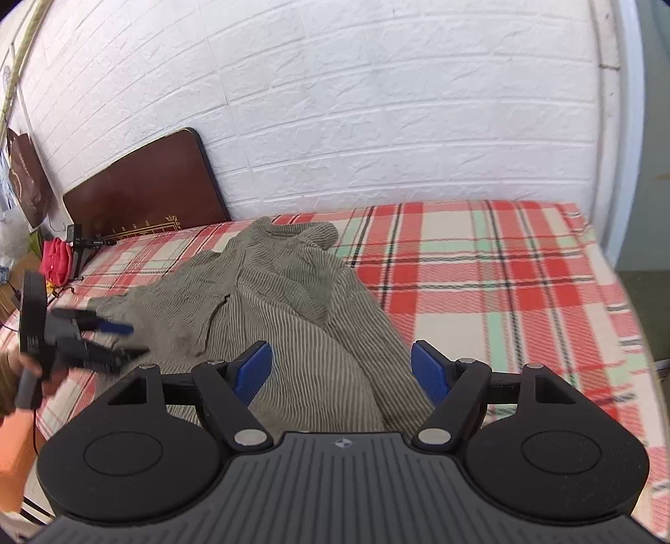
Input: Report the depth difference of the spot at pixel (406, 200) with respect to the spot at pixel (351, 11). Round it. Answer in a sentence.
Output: Measured from the camera, the spot at pixel (406, 200) sits behind the spot at pixel (351, 11) by 0.20 m.
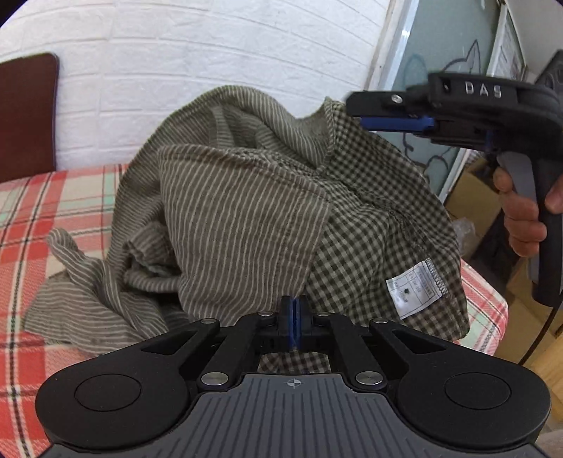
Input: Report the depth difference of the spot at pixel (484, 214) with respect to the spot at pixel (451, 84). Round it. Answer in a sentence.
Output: Measured from the camera, the spot at pixel (484, 214) sits behind the spot at pixel (451, 84) by 1.20 m.
